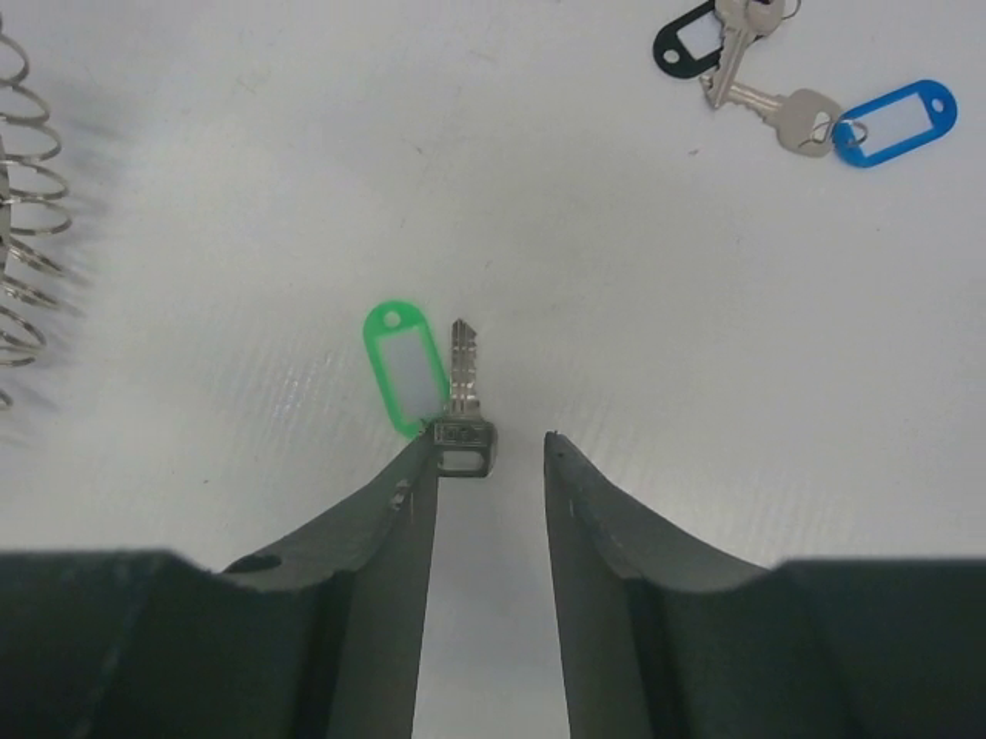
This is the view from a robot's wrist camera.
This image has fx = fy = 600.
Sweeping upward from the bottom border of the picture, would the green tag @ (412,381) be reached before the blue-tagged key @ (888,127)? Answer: yes
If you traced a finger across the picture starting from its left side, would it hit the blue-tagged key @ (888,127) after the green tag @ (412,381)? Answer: yes
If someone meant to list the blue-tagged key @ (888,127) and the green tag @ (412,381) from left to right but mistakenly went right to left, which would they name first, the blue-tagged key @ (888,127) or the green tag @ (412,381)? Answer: the blue-tagged key
